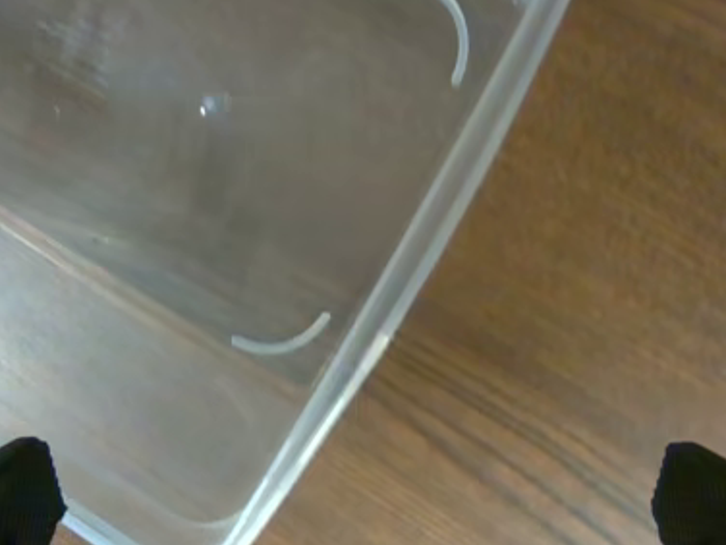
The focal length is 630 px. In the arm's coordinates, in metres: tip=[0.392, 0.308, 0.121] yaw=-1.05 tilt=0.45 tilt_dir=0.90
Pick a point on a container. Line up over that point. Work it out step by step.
Container: at (126, 114)
Going straight down, the gripper lands at: (416, 338)
Error right in the picture ≈ -0.111 m
Error up in the picture ≈ 0.082 m
Picture right, in the arm's axes = (cos(yaw), sin(yaw)) = (cos(-1.05), sin(-1.05)) = (0.498, -0.867)
Picture up, in the arm's axes = (-sin(yaw), cos(yaw)) = (0.867, 0.498)
Move = error right × picture right + error up × picture up = -0.111 × (0.498, -0.867) + 0.082 × (0.867, 0.498) = (0.016, 0.137) m
New position = tip + move = (0.392, 0.308) + (0.016, 0.137) = (0.408, 0.445) m
Distance to move = √(0.016² + 0.137²) = 0.138 m
Already lined up (within 0.02 m)? 0.138 ≥ 0.02, so no
